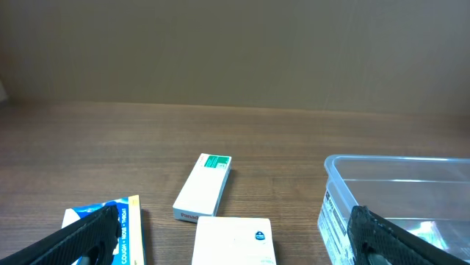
In this image, is the container at (412,188) less than 0.15 m from the tips of the fingers? Answer yes or no. no
What lateral offset do the fingertips have to make up to be aligned with the white box at (198,199) (meters)? Use signs: + is right. -0.046
If I'm looking through this camera, how far away is the white box at (198,199) (meters)? 0.300
